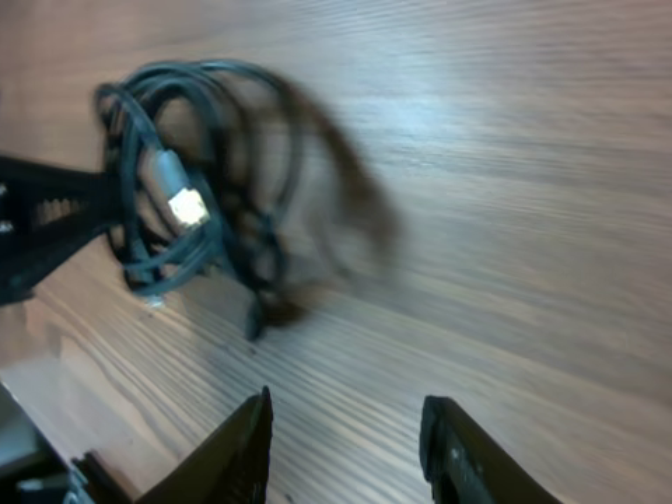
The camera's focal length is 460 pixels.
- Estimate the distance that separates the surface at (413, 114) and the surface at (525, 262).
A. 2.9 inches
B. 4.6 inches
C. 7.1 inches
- A
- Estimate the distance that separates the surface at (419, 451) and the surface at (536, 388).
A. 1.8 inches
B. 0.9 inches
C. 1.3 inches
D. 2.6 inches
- D
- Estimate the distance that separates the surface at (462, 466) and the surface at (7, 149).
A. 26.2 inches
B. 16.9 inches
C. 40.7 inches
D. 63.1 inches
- A
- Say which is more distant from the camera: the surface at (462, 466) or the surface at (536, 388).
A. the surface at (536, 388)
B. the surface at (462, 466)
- A
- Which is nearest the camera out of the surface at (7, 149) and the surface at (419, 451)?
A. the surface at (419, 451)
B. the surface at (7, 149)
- A
